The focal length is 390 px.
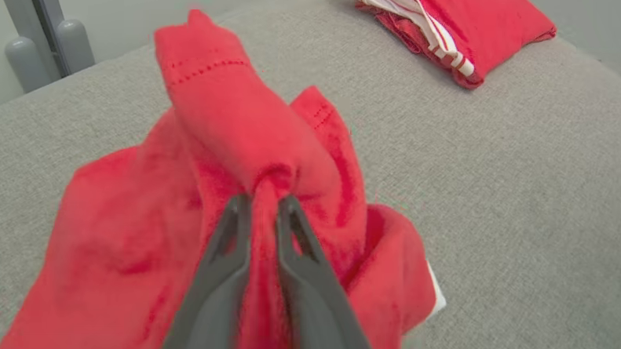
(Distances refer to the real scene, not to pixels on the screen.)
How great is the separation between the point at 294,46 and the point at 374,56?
0.239ft

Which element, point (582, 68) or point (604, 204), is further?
point (582, 68)

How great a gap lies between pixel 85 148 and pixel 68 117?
38mm

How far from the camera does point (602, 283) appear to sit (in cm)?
26.4

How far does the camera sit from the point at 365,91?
32.0 centimetres

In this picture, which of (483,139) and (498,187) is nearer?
(498,187)

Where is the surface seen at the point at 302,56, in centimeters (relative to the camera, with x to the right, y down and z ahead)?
(-0.7, -10.3, 33.9)

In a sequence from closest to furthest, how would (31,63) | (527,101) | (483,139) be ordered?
(483,139) < (527,101) < (31,63)

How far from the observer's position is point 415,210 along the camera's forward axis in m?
0.257

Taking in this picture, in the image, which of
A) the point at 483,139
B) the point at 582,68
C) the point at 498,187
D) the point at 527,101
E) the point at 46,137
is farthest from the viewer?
the point at 582,68

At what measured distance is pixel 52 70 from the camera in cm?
52.2

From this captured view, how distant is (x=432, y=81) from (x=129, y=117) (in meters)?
0.252

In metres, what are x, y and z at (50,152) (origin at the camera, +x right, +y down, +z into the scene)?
(-0.171, -0.015, 0.238)

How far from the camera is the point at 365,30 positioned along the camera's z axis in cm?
38.4

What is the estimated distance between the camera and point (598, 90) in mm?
408

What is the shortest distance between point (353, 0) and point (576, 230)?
302 millimetres

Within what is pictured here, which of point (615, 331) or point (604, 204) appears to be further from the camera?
point (604, 204)

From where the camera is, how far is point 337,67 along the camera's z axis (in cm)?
33.6

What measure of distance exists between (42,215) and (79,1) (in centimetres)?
41.7

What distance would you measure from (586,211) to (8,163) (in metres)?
0.405

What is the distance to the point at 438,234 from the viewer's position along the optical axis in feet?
0.821

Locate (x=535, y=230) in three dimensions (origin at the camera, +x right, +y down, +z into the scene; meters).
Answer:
(0.151, 0.038, 0.272)

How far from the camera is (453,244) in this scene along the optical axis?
0.817 ft
